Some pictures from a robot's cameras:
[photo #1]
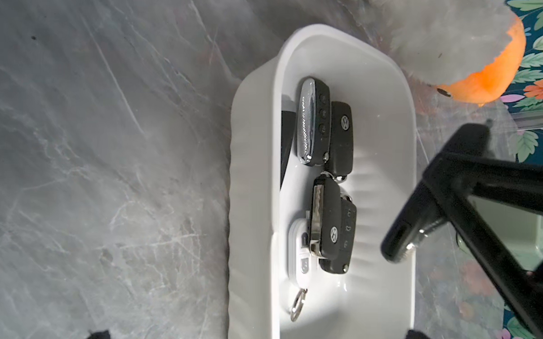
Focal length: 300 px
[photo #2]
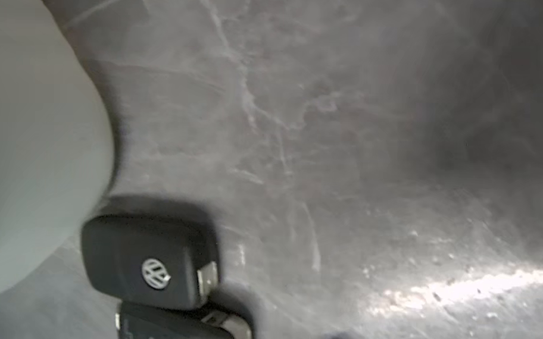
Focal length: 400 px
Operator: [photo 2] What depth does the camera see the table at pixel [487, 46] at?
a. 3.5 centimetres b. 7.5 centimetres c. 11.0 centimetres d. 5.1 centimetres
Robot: c
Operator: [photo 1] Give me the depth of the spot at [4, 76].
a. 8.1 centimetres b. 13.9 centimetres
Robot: b
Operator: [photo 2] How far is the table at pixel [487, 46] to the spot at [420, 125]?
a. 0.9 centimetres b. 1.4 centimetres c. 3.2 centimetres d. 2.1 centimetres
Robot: c
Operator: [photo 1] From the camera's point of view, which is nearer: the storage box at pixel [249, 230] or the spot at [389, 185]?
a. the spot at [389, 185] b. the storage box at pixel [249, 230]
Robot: b
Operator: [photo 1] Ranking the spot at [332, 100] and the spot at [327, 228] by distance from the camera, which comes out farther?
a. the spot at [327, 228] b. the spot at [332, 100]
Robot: b
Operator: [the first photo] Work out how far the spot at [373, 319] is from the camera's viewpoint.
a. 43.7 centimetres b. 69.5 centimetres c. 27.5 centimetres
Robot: c
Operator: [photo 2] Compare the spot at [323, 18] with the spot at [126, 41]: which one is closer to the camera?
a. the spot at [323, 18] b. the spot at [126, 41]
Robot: a
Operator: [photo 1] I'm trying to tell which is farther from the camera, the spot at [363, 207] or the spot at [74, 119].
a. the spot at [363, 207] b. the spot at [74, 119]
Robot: a
